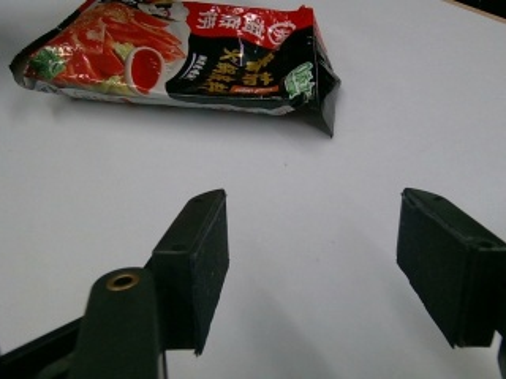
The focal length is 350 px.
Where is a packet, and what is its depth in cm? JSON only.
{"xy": [179, 60], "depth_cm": 24.7}
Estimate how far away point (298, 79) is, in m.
0.224
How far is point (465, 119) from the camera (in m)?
0.249
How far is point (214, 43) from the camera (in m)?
0.277
